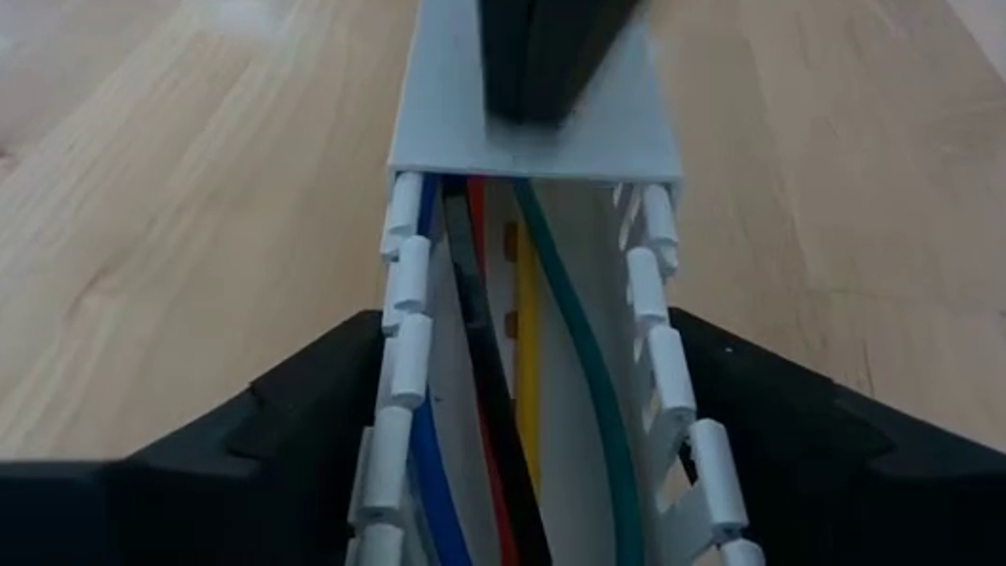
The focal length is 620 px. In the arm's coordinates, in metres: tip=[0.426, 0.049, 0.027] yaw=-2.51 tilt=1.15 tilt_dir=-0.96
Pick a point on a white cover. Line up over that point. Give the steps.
White cover: at (536, 149)
Spot straight below the gripper: (518, 391)
Gap right in the picture ≈ -0.001 m
Gap up in the picture ≈ 0.014 m
Picture right, in the arm's axes = (cos(yaw), sin(yaw)) = (cos(-2.51), sin(-2.51)) = (-0.807, -0.590)
Picture up, in the arm's axes = (-sin(yaw), cos(yaw)) = (0.590, -0.807)
Move = gap right × picture right + gap up × picture up = -0.001 × (-0.807, -0.590) + 0.014 × (0.590, -0.807) = (0.009, -0.011) m
Goal = tip + move = (0.426, 0.049) + (0.009, -0.011) = (0.435, 0.038) m
Distance to move = √(0.009² + (-0.011)²) = 0.014 m
Lined up already (within 0.02 m)? 0.014 < 0.02, so yes
